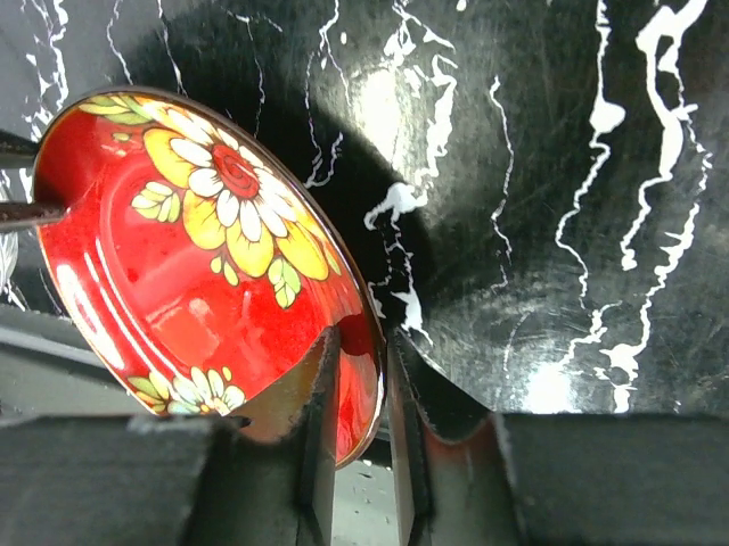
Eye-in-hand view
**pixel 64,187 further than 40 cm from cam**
no

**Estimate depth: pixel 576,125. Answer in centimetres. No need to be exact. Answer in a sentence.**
Pixel 576,125 has a depth from the camera of 11 cm.

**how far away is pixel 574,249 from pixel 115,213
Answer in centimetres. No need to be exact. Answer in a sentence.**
The distance from pixel 115,213 to pixel 574,249 is 16 cm.

